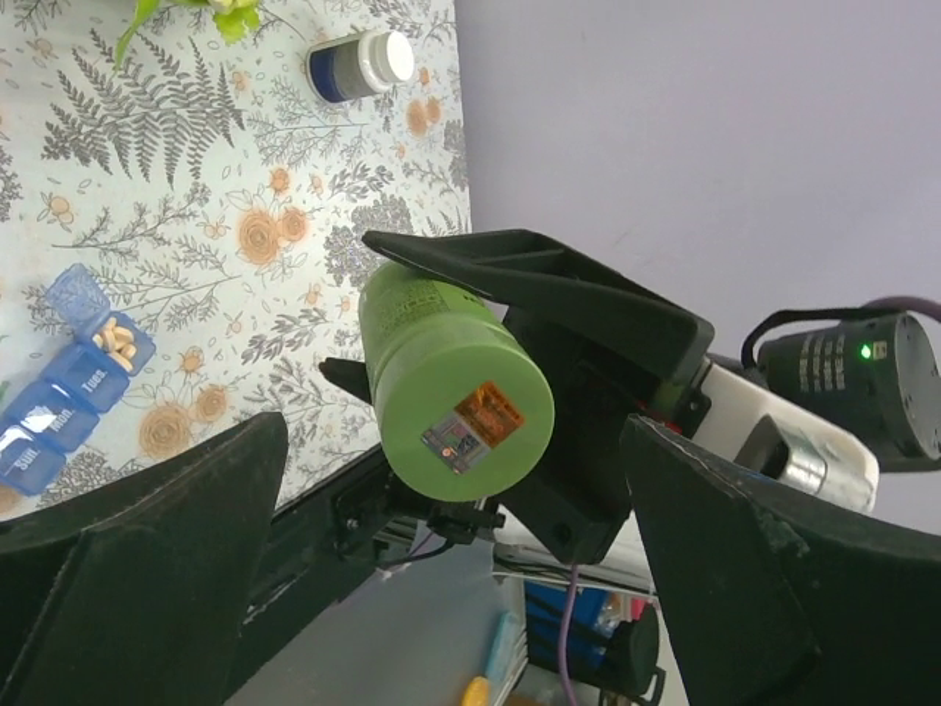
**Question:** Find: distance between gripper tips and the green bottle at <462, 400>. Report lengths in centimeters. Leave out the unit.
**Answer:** 1

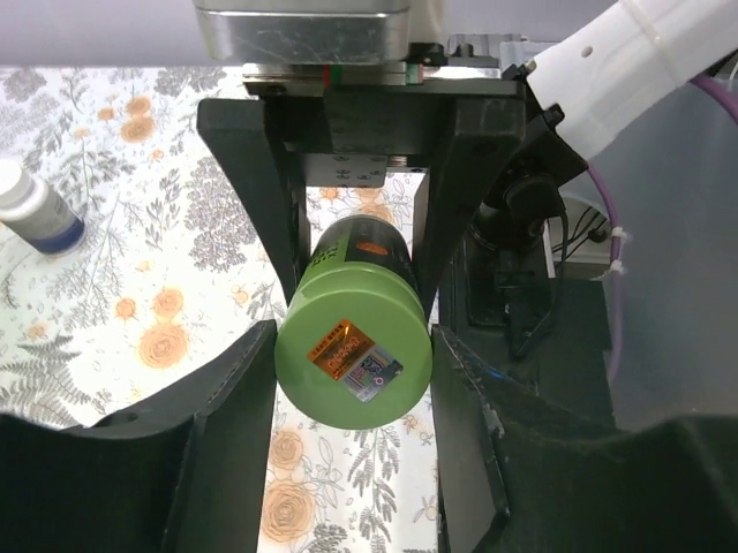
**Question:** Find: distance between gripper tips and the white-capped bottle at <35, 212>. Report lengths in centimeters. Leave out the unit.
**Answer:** 38

